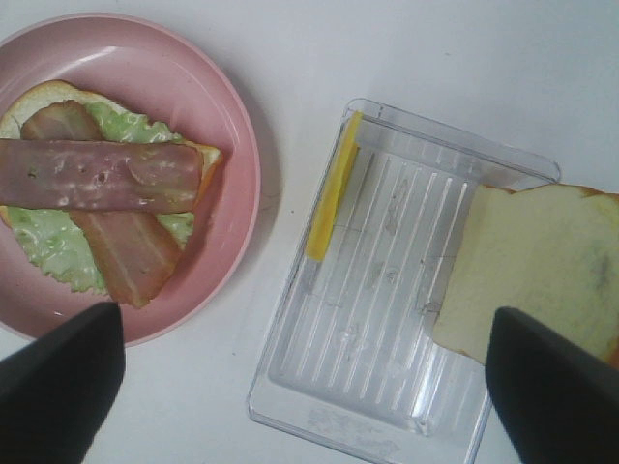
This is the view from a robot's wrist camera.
Give me the range from the camera to pixel (116, 311). Give it in cm. Roughly is fine. 11cm
Give the depth of pixel (395, 139) relative to the camera. Give it in cm. Roughly is fine. 31cm
Guess how far pixel (188, 246) is from the lens. Give it in cm. Roughly is fine. 32cm
distance camera pixel (236, 30)
Give it in cm. Roughly is fine. 33cm
What's the camera's distance to pixel (220, 406)? Give it in cm. Roughly is fine. 32cm
Camera-to-pixel (608, 139) range? Give it in cm. Roughly is fine. 33cm
How far does the camera sit from pixel (232, 347)? Give it in cm. Roughly is fine. 32cm
